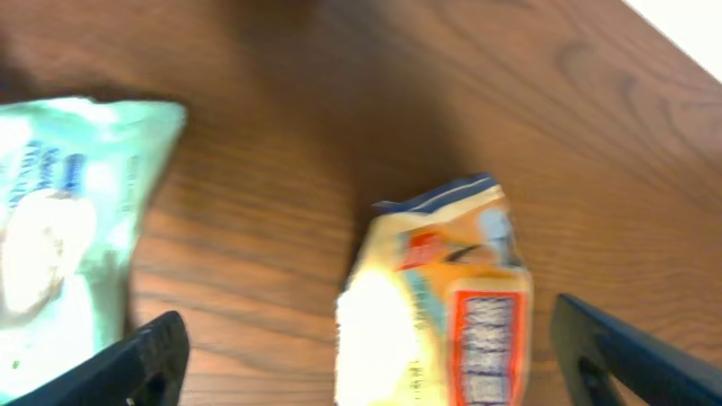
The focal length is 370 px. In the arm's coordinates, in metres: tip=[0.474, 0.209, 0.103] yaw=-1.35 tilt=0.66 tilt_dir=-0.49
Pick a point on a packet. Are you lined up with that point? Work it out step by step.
Packet: pixel (84, 148)
Going straight down, the gripper lands at: (262, 276)
Offset right in the image ~ -0.073 m
Offset up in the image ~ 0.055 m
Image right, in the arm's axes = (cos(yaw), sin(yaw)) = (cos(-1.35), sin(-1.35)) = (0.219, -0.976)
Image up, in the arm's axes = (-sin(yaw), cos(yaw)) = (0.976, 0.219)
Move = offset right * image right + offset up * image up = -0.073 * (0.219, -0.976) + 0.055 * (0.976, 0.219) = (0.038, 0.083) m
New position = tip + move = (0.474, 0.209) + (0.038, 0.083) = (0.512, 0.292) m
Distance to move = sqrt(0.038**2 + 0.083**2) = 0.091 m
Lined up (within 0.02 m)? 0.091 >= 0.02, so no
